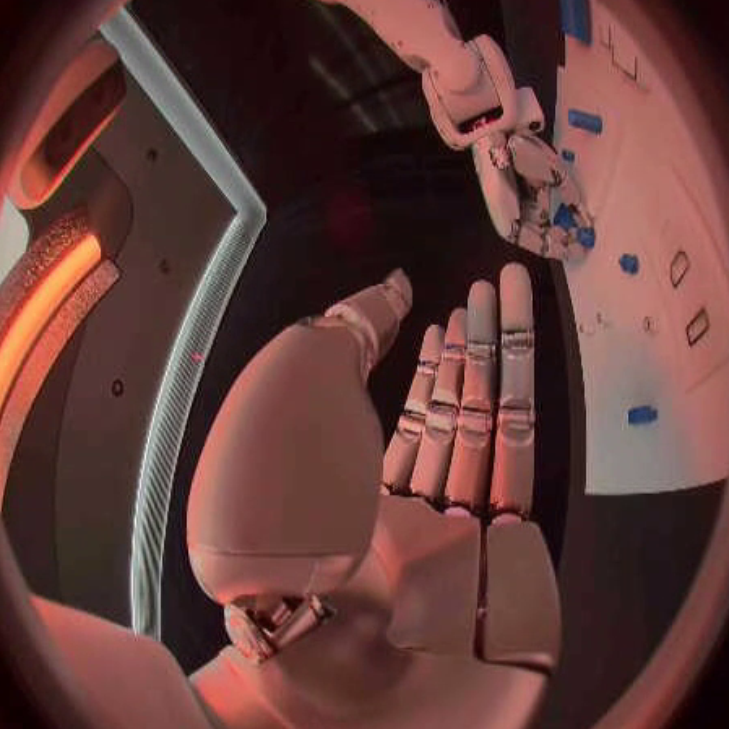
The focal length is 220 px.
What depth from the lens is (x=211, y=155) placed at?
1011 mm

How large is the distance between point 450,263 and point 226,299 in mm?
1271

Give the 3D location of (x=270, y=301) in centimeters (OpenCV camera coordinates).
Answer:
(-47.5, -25.7, 103.6)

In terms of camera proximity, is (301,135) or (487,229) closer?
(487,229)

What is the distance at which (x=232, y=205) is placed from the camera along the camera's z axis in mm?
1205

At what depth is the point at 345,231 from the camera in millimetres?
984

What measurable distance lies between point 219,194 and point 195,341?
0.816 meters

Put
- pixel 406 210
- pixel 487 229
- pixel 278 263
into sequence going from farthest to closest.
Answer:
pixel 278 263
pixel 406 210
pixel 487 229

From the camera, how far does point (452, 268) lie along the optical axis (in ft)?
2.321

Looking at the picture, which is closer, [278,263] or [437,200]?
[437,200]

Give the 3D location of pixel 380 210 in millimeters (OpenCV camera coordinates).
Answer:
(76, -582, 938)

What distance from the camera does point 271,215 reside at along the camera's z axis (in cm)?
136.8

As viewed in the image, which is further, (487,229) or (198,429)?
(198,429)

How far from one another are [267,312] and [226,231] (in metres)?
0.692

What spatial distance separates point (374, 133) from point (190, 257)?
4.014 ft

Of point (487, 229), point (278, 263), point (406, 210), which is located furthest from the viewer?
point (278, 263)

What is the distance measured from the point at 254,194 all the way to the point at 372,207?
996 mm

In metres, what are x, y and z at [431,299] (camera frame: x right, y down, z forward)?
(0.223, -0.175, 0.707)

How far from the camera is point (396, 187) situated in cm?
94.4

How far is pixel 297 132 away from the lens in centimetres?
104.1

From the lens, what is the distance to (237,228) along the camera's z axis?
4.062 feet

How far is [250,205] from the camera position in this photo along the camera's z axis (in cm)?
129.7

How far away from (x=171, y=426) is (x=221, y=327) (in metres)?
0.553
